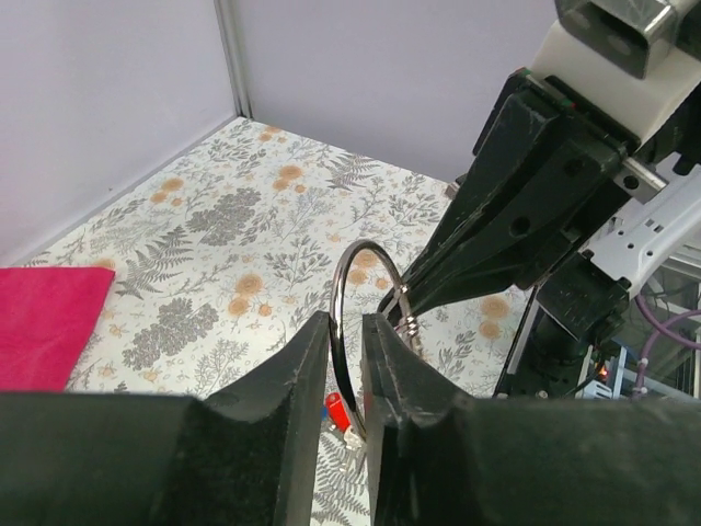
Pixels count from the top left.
Estimate the true distance between the point at (294, 232) and the point at (338, 493). Answer in cm.
40.3
From the camera, how far is the point at (44, 72)? Answer in cm.
61.5
Depth estimate for the point at (338, 493), please. Answer in cm.
44.3
For this image, is the camera closer to the point at (513, 69) or not, when compared with the point at (282, 412)? Return a boolean.
false
